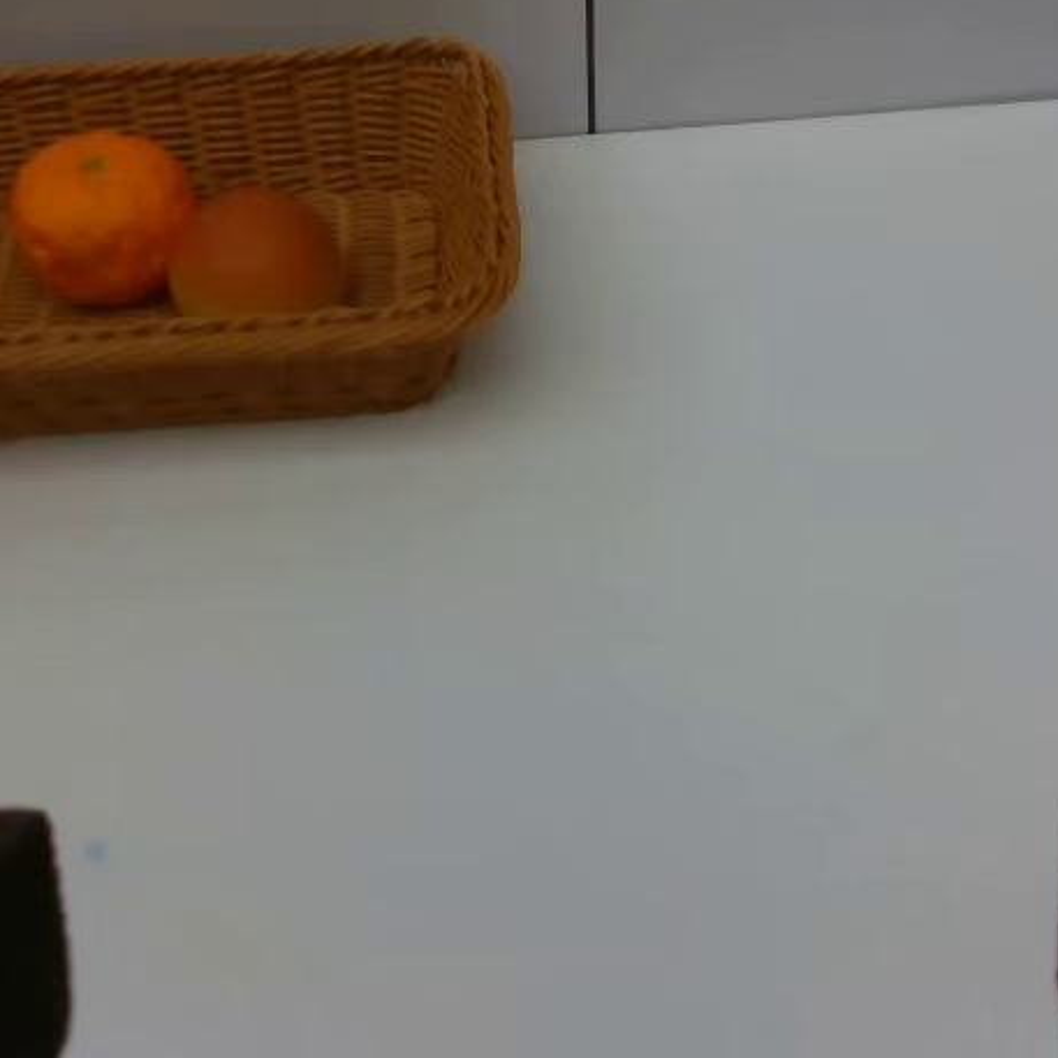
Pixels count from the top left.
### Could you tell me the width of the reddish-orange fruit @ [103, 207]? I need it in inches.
~2.7 inches

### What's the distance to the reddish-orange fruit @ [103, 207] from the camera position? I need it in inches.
~21.6 inches

